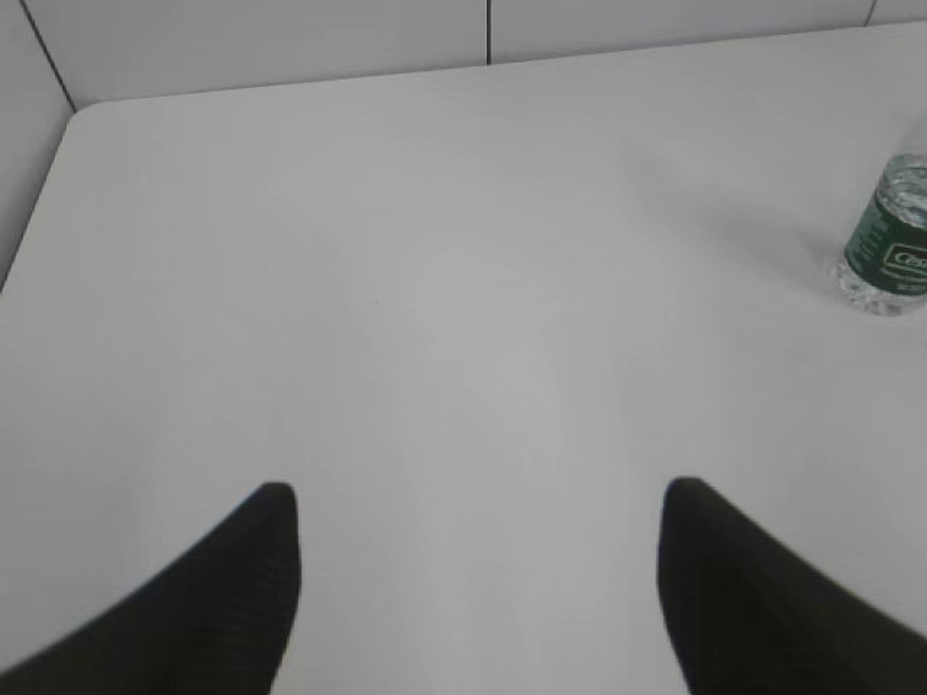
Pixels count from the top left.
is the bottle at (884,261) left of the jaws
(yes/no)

no

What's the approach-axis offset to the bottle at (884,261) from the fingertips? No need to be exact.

33 cm

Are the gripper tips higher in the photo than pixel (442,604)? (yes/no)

yes

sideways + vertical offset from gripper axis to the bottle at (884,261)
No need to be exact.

right by 25 cm, down by 5 cm

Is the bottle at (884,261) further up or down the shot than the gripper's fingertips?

up

